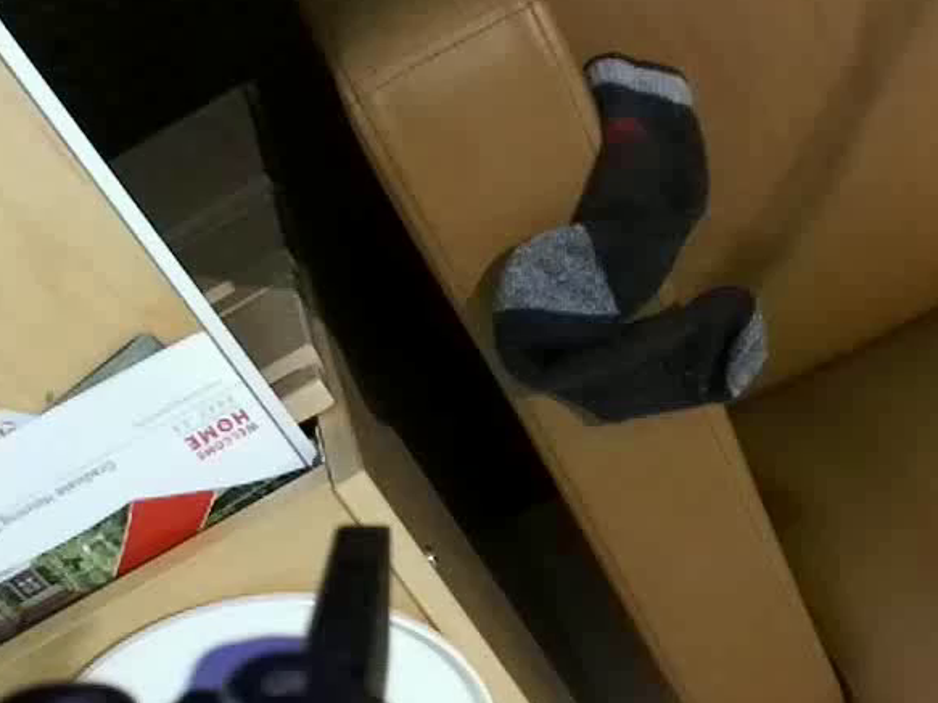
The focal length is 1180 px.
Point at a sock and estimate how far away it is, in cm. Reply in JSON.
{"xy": [658, 364], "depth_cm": 60.6}
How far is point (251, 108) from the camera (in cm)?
108.7
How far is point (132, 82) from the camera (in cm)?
111.8
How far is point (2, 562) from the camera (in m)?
0.609
